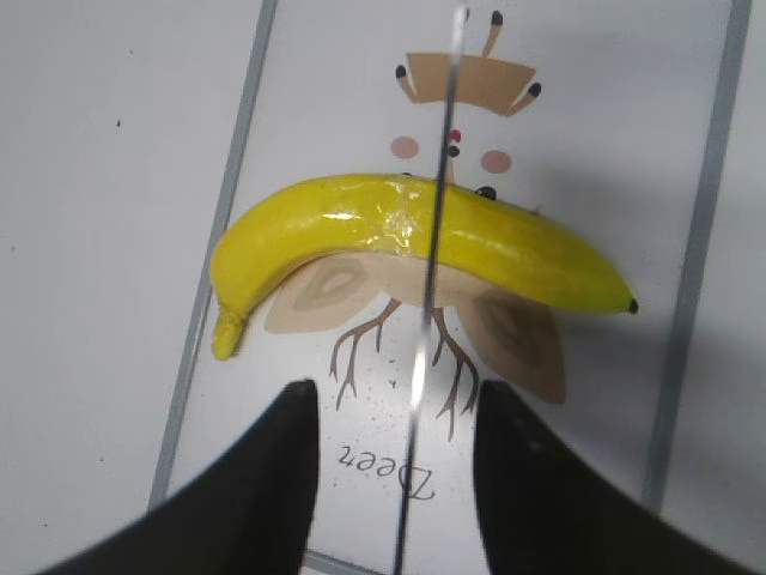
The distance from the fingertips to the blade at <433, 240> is 13.8 centimeters.
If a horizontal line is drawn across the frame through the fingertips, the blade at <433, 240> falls above it.
